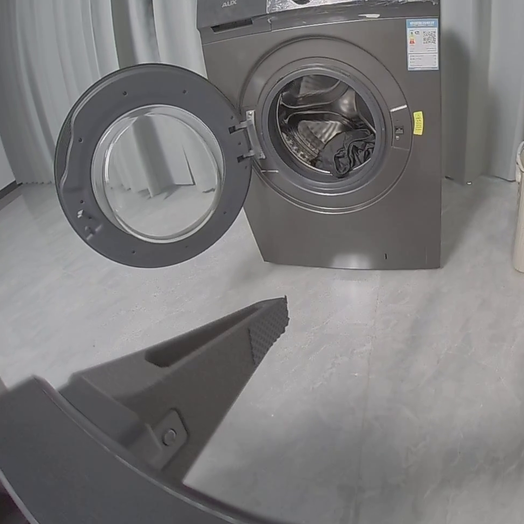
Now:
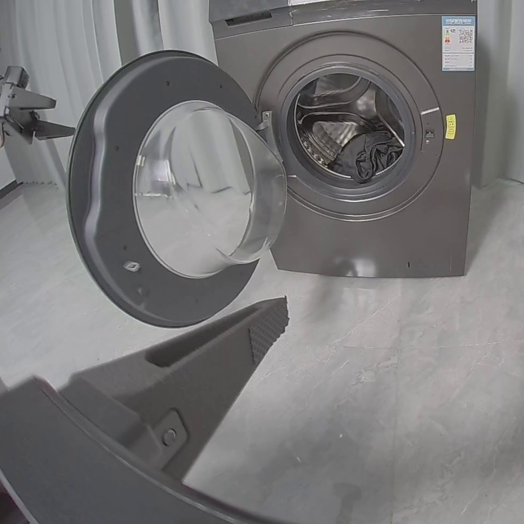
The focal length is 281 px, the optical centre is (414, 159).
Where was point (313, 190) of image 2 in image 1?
[294, 184]
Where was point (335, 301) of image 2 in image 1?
[317, 291]
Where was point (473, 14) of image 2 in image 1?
[436, 17]
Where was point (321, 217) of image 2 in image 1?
[302, 210]
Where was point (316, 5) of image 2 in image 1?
[291, 12]
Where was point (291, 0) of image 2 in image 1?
[269, 7]
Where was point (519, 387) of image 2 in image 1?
[488, 375]
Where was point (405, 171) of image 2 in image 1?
[378, 165]
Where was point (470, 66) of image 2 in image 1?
[434, 66]
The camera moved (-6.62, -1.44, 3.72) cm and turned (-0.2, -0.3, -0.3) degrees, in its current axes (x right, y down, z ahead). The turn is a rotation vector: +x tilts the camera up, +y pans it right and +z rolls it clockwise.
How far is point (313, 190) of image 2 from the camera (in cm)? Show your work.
In image 1: (294, 184)
Lens distortion: too large to triangulate
Depth by eye: about 69.1 cm
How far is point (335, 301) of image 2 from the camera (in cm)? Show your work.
In image 1: (317, 291)
Lens distortion: too large to triangulate
Depth by eye: about 74.4 cm
